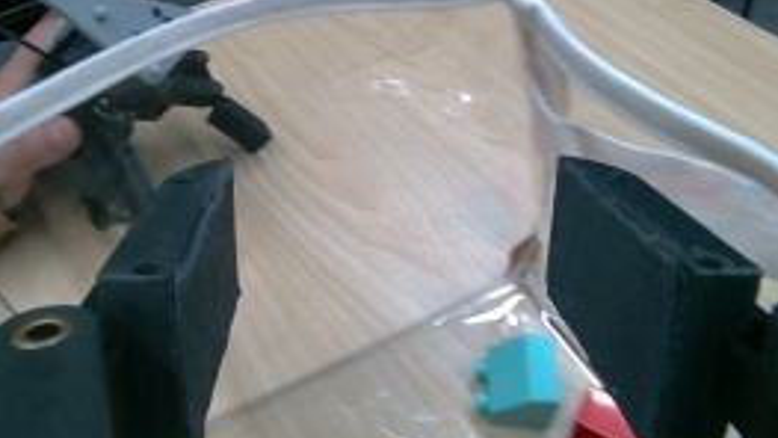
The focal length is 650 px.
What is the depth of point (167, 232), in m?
0.080
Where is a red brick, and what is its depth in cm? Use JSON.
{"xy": [604, 433], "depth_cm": 26.0}
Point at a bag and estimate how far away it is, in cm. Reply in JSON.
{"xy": [424, 102], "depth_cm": 44.9}
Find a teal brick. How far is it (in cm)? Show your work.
Location: (519, 380)
Edge pixels: (519, 335), (519, 427)
Size in the image = 427 - 335 = 92 px
True size ~ 4.1 cm
Depth = focal length * true size / size in the image = 650 * 4.1 / 92 = 29.0 cm
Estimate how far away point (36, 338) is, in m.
0.066
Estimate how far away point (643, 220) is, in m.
0.081
